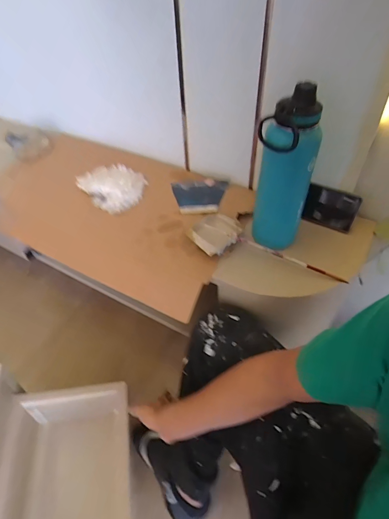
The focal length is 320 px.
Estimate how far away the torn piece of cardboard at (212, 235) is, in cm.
65.2
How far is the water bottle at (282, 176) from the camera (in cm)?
55.4
